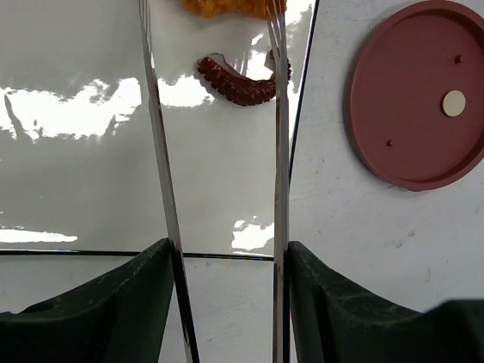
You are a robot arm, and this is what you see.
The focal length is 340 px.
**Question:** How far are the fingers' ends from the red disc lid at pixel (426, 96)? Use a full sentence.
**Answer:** From the end effector fingertips to the red disc lid at pixel (426, 96) it is 23.0 cm.

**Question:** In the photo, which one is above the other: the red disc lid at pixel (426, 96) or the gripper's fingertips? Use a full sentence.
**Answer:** The red disc lid at pixel (426, 96) appears above the gripper's fingertips in the photo.

